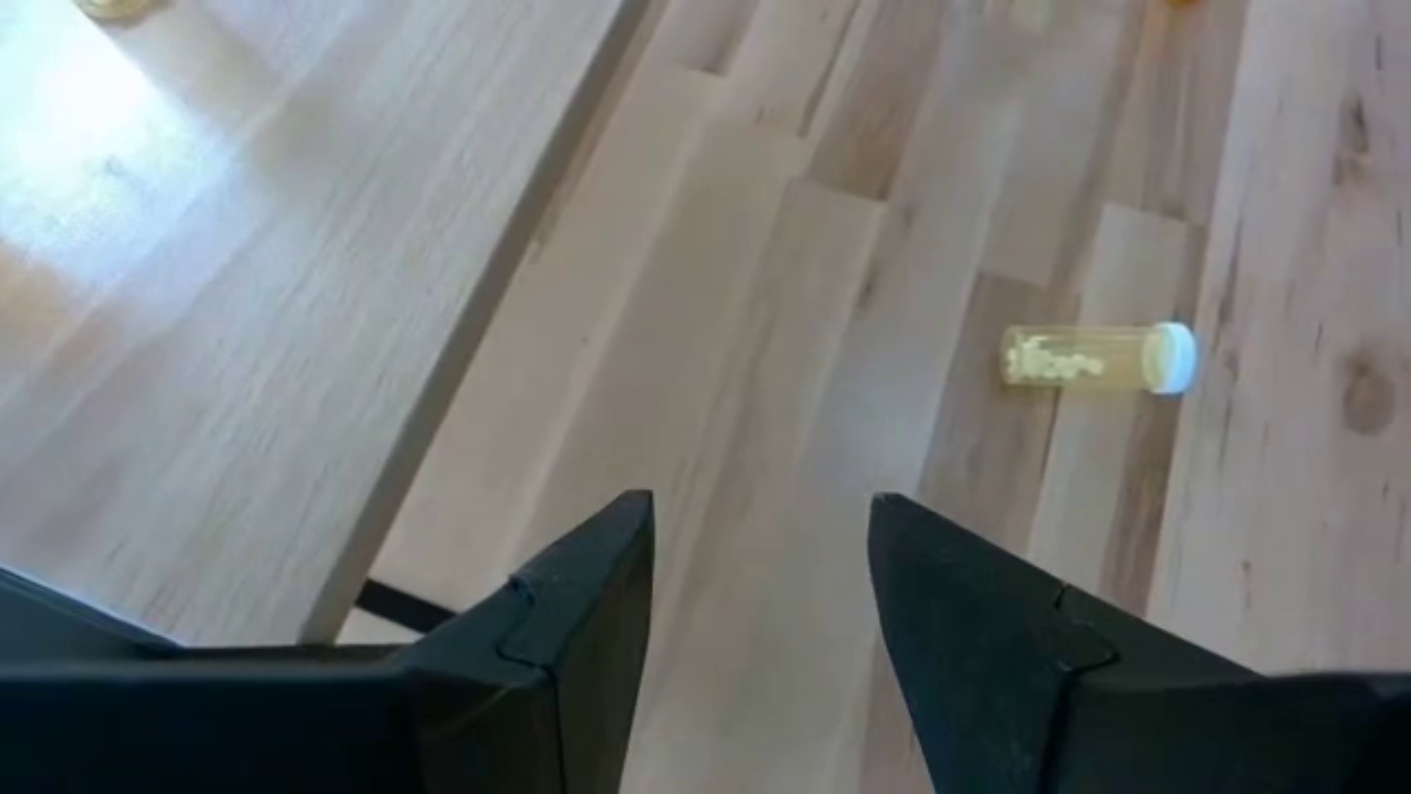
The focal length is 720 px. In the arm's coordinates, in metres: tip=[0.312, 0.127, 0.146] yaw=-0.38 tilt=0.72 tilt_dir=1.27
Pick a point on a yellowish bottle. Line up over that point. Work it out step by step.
Yellowish bottle: pixel (1110, 356)
Where the gripper would land: (769, 616)
Gap right in the picture ≈ 0.137 m
Gap up in the picture ≈ 0.097 m
Picture right, in the arm's axes = (cos(yaw), sin(yaw)) = (cos(-0.38), sin(-0.38)) = (0.929, -0.371)
Picture up, in the arm's axes = (-sin(yaw), cos(yaw)) = (0.371, 0.929)
Move = gap right × picture right + gap up × picture up = 0.137 × (0.929, -0.371) + 0.097 × (0.371, 0.929) = (0.163, 0.039) m
Target = tip + move = (0.312, 0.127) + (0.163, 0.039) = (0.475, 0.166) m
Length of the move = √(0.163² + 0.039²) = 0.168 m
Lined up already (within 0.02 m)? 0.168 ≥ 0.02, so no
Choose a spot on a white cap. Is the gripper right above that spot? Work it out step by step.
White cap: pixel (1173, 351)
Where the gripper would land: (769, 616)
Gap right in the picture ≈ 0.152 m
Gap up in the picture ≈ 0.091 m
Picture right, in the arm's axes = (cos(yaw), sin(yaw)) = (cos(-0.38), sin(-0.38)) = (0.929, -0.371)
Picture up, in the arm's axes = (-sin(yaw), cos(yaw)) = (0.371, 0.929)
Move = gap right × picture right + gap up × picture up = 0.152 × (0.929, -0.371) + 0.091 × (0.371, 0.929) = (0.175, 0.028) m
Target = tip + move = (0.312, 0.127) + (0.175, 0.028) = (0.487, 0.155) m
Length of the move = √(0.175² + 0.028²) = 0.177 m
Lined up (within 0.02 m)? 0.177 ≥ 0.02, so no
